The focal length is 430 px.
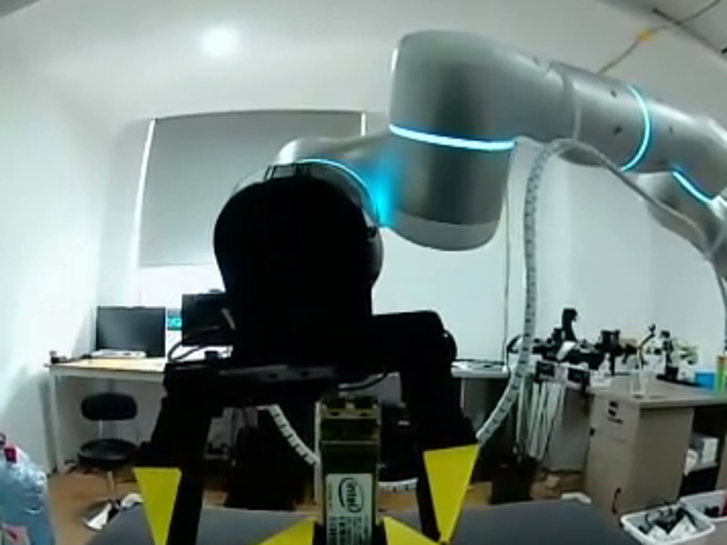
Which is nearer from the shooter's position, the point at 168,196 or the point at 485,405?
the point at 485,405

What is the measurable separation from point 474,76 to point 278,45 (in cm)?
239.2

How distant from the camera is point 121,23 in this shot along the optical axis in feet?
5.88

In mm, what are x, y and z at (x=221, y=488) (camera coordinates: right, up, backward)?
(-853, -1260, -2217)

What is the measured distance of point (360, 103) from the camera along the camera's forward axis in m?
2.97

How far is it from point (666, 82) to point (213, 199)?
315.3cm

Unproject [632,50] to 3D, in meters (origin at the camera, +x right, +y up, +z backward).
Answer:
(1.449, 1.317, -1.801)

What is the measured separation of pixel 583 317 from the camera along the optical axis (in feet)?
9.20

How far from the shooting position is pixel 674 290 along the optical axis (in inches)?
102.96

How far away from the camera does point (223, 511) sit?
19.32 inches

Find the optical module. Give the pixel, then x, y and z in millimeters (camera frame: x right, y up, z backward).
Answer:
[346,472], at (-4, -50, -99)

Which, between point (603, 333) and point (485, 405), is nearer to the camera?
point (603, 333)

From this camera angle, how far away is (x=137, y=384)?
2.66m

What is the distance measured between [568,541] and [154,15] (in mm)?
2603

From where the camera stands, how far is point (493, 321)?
9.778ft

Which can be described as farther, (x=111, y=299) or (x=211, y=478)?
(x=111, y=299)

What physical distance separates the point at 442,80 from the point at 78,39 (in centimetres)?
258.6

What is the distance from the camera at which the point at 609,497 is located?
1.52 m
